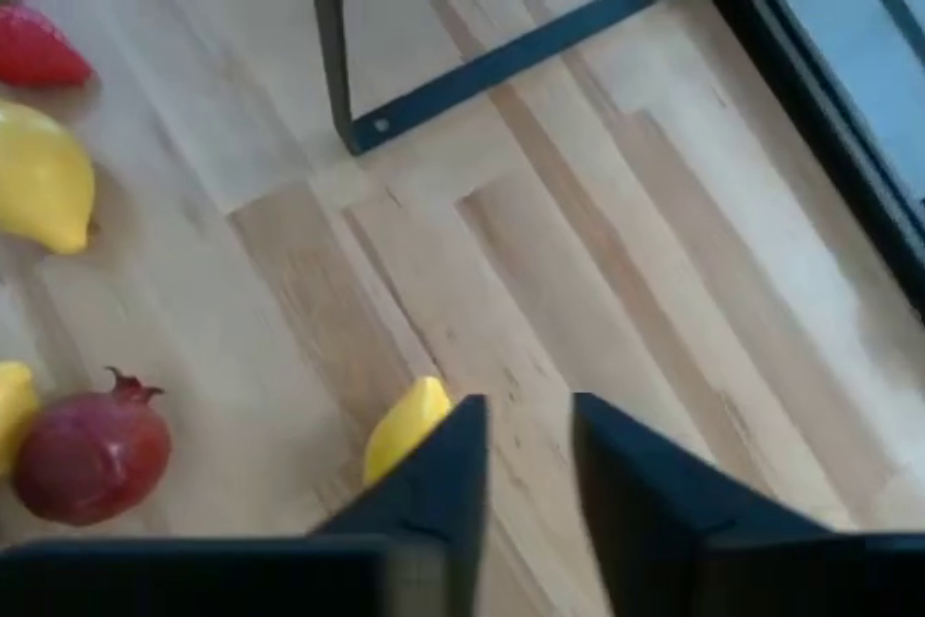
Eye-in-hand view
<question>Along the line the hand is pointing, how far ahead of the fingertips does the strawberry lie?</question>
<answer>Roughly 14.9 centimeters ahead of the tips.</answer>
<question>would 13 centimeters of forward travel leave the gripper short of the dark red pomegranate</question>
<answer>no</answer>
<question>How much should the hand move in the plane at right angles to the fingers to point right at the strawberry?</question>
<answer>Slide 19.5 centimeters left and 7.5 centimeters up.</answer>
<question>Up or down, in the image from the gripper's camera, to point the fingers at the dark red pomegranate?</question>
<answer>Move down in the image.</answer>
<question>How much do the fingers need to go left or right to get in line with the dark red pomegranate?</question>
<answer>14.4 centimeters left, more or less.</answer>
